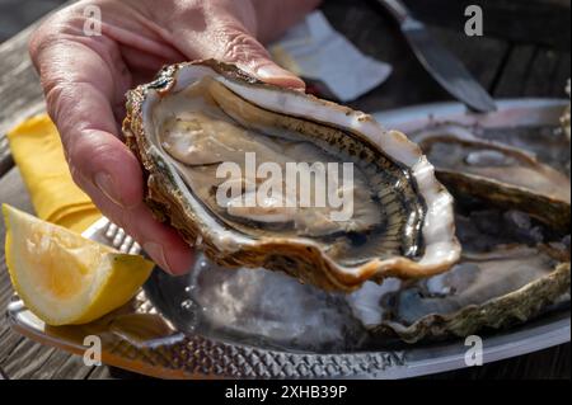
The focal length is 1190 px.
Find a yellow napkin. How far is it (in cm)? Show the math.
Position in the image: (50, 175)
Endpoints: (22, 123), (80, 231)
Size in pixels = √((80 - 22)² + (231 - 123)²) = 123 px
Actual size ≈ 4.8 cm
Depth = focal length · actual size / size in pixels = 1190 · 4.8 / 123 = 46.4 cm
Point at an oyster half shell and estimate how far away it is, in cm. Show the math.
Position in the image: (284, 137)
Endpoints: (129, 114), (459, 252)
Size in pixels = √((459 - 129)² + (252 - 114)²) = 358 px
Actual size ≈ 11.0 cm
Depth = focal length · actual size / size in pixels = 1190 · 11.0 / 358 = 36.6 cm
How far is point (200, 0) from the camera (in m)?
0.453
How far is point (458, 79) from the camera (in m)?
0.524
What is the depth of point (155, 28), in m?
0.467
